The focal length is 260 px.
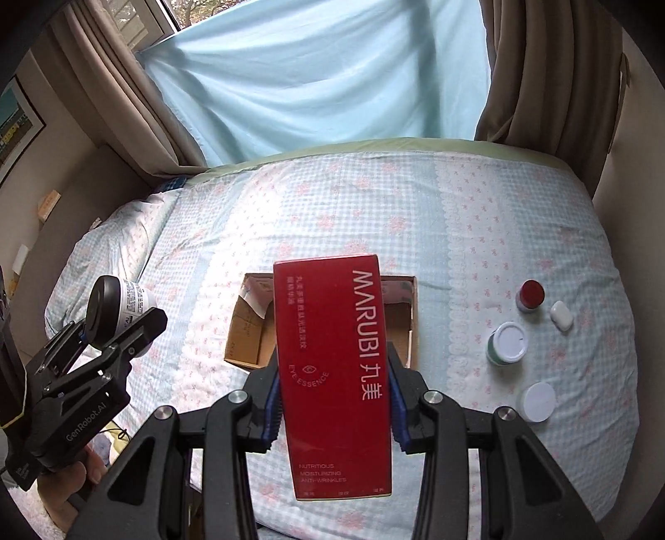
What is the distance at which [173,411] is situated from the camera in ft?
0.209

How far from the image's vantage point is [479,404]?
13.78 inches

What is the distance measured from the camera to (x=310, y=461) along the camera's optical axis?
0.266 ft

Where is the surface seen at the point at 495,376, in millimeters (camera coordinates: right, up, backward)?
(285, -163, -362)

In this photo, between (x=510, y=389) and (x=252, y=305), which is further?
(x=252, y=305)

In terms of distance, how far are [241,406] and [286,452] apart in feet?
1.393

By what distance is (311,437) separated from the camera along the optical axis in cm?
8.3

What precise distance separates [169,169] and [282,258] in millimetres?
817

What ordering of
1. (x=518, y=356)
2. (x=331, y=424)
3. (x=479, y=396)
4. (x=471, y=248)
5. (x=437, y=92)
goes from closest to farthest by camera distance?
1. (x=331, y=424)
2. (x=518, y=356)
3. (x=479, y=396)
4. (x=471, y=248)
5. (x=437, y=92)

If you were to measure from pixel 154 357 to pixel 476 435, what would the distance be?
2.534ft

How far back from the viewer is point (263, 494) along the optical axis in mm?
354

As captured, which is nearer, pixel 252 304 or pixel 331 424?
pixel 331 424

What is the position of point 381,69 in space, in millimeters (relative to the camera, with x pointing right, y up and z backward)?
(167, 741, -637)

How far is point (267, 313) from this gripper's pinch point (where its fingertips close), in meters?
0.429

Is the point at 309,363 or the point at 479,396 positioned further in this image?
the point at 479,396

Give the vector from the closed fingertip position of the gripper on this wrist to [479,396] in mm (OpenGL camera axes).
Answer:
(249, -156, -228)

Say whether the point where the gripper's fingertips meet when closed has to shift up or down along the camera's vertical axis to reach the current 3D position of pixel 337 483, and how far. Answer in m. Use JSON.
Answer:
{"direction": "down", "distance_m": 0.042}

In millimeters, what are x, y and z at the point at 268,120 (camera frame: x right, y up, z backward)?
(-279, 703, -903)

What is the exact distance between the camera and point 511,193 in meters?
0.501

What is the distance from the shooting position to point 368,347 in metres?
0.090

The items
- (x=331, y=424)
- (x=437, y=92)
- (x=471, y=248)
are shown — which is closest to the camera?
(x=331, y=424)

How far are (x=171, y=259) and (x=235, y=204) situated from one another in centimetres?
29.0

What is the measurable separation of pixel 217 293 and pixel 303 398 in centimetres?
59.0

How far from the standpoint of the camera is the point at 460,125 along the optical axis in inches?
29.94

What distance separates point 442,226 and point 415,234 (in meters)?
0.067

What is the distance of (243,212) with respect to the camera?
2.355 ft

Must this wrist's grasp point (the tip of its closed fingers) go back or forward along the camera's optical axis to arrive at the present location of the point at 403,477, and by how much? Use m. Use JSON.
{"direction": "forward", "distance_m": 0.194}
